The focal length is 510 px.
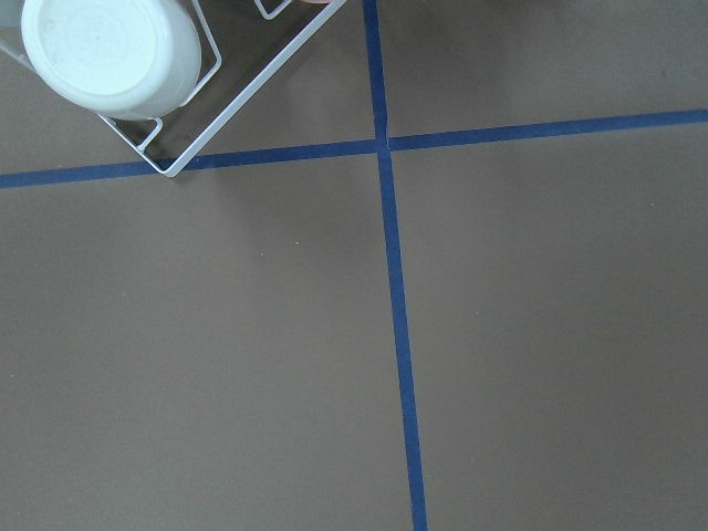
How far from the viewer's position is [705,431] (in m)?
0.36

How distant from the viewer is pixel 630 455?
36.2cm

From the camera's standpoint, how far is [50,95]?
1.198 ft

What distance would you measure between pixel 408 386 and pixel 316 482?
93mm

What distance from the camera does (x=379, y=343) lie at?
0.36 m

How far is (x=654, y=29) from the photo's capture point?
0.37 meters

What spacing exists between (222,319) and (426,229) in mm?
157

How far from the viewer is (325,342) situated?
363mm

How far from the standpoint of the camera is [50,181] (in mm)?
364

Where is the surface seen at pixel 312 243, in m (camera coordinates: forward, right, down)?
(0.364, -0.030, -0.017)

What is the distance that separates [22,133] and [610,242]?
424mm

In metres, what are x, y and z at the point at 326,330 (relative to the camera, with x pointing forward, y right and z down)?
(0.363, -0.020, 0.044)

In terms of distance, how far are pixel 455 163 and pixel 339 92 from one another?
0.10 meters

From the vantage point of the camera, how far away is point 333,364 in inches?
14.29

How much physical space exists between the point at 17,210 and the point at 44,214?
0.02m

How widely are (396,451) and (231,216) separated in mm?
203

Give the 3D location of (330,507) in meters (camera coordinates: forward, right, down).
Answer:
(0.362, -0.017, 0.168)

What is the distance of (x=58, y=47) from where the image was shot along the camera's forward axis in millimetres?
203
